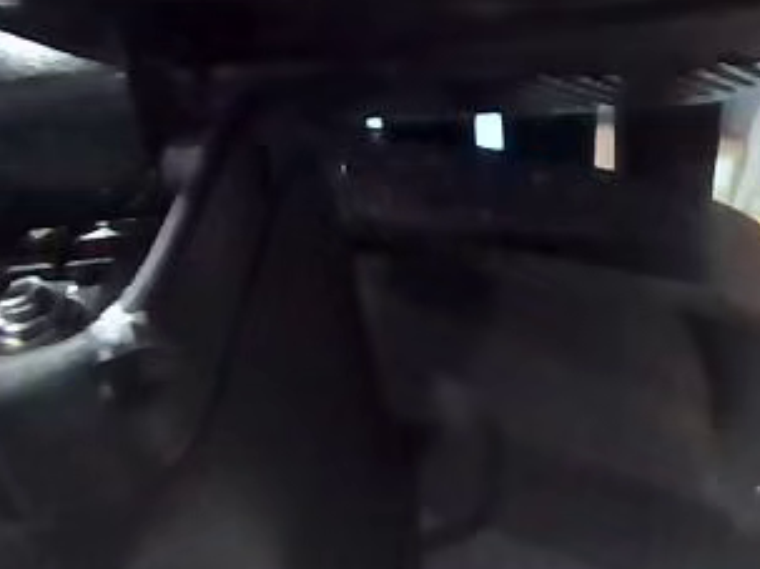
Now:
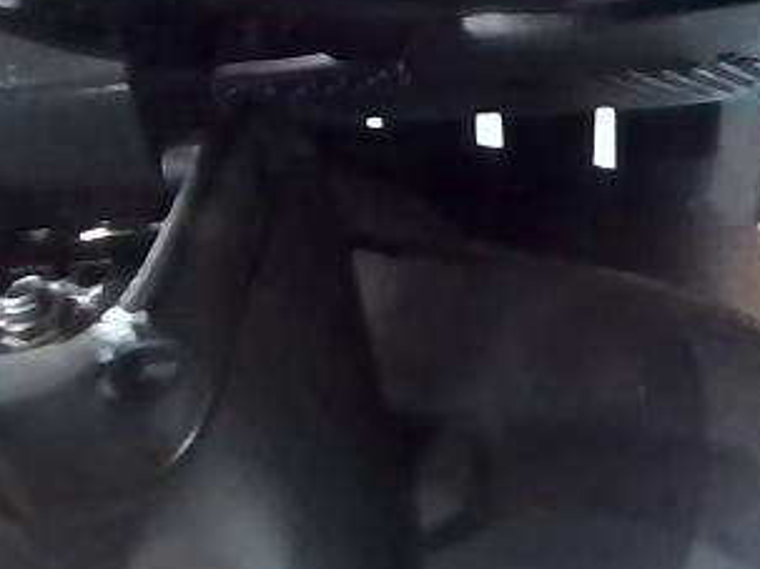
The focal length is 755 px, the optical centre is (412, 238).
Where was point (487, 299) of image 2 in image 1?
moved
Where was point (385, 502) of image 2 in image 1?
on the gripper
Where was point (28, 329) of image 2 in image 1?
on the gripper
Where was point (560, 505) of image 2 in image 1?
moved
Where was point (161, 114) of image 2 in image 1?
on the gripper
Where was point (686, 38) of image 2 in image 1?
on the gripper
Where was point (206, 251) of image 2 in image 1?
on the gripper
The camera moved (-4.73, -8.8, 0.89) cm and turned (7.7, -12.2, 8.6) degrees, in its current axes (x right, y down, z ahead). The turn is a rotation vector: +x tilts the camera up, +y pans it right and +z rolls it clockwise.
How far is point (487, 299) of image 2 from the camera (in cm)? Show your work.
Match in image 1: it moved, so can't triangulate
Depth ~ 11.5 cm
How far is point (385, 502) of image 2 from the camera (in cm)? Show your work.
Match in image 1: it moves with the camera, so can't triangulate
Depth ~ 9.8 cm
